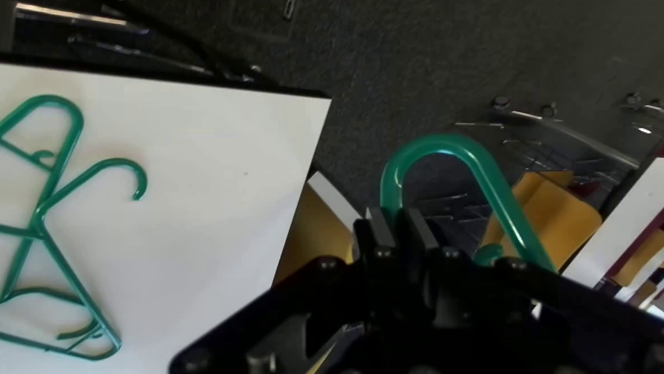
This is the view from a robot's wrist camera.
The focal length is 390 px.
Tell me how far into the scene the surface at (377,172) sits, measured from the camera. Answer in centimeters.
It's roughly 182 centimeters from the lens.
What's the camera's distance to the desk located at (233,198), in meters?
The camera is 0.48 meters from the desk located at (233,198).
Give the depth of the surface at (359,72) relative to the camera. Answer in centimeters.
The camera is 143 centimeters from the surface at (359,72).
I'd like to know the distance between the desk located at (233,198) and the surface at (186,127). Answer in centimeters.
12 centimeters or so.
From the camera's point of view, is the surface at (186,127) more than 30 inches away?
No
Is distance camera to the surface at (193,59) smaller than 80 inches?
Yes
